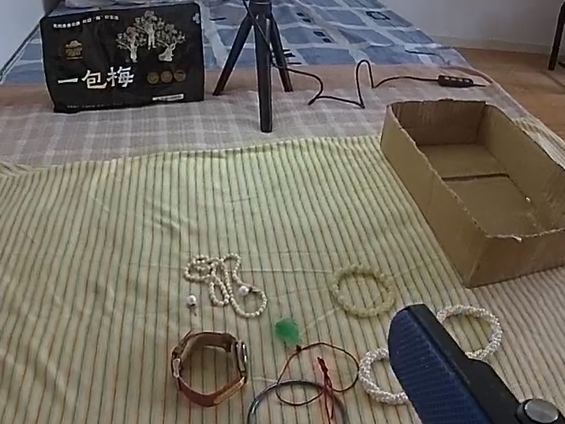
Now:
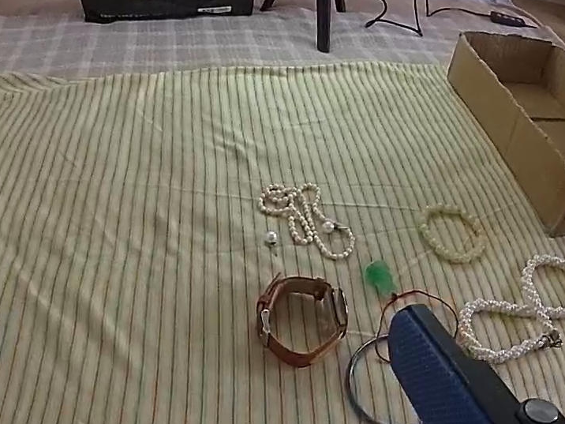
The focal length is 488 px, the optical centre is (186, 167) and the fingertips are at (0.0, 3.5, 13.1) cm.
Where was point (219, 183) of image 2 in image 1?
[153, 255]
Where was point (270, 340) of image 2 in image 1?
[180, 384]
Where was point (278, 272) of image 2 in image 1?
[194, 329]
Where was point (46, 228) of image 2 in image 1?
[7, 293]
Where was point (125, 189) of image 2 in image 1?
[73, 261]
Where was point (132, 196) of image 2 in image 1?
[79, 267]
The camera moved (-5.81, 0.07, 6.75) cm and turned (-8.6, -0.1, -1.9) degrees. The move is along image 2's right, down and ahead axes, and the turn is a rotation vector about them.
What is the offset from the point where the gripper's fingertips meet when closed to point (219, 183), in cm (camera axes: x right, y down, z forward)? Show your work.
Same point in image 1: (153, 255)
Lens distortion: small
Without the rotation = (153, 255) rotated by (8.6, 0.1, 1.9) degrees = (153, 180)
Parallax in x = 153 - 219 = -66 px
Pixels from centre = 153 - 186 = -33 px
Depth = (focal length × move right - pixels from centre × move ahead) / parallax = (488 × (-5.81) - (-33) × 6.75) / (-66) = (-2835.28 - (-222.75)) / (-66) = -2612.53 / (-66) = 39.6 cm
Right of the camera = (x - centre x) × depth / focal length = (219 - 186) × 39.6 / 488 = 2.7 cm
Down from the camera = (y - centre y) × depth / focal length = (183 - 167) × 39.6 / 488 = 1.3 cm
From the fingertips = (right, down, depth) - fingertips = (2.7, 1.3, 39.6) - (0.0, 3.5, 13.1) = (2.7, -2.2, 26.5) cm
If I closed now, would that point be between the fingertips? no
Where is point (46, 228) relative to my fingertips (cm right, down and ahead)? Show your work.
Same point in image 1: (7, 293)
Lens distortion: too large to triangulate
Estimated depth ≈ 35.3 cm
Right of the camera ≈ -10.5 cm
Down from the camera ≈ 4.6 cm
From the fingertips = (right, down, depth) - fingertips = (-10.5, 4.6, 35.3) - (0.0, 3.5, 13.1) = (-10.5, 1.1, 22.2) cm
If I closed now, would that point be between the fingertips? no
